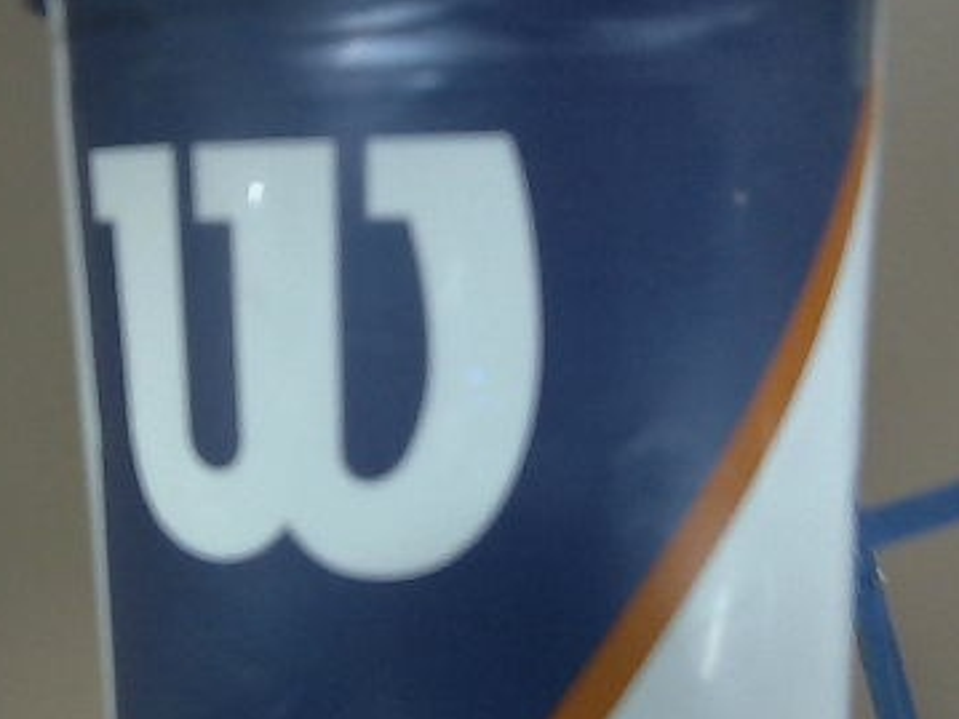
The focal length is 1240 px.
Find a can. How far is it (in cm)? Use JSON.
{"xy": [466, 86], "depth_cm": 8.2}
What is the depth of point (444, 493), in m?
0.087
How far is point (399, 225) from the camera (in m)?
0.084
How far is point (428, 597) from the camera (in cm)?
8.8
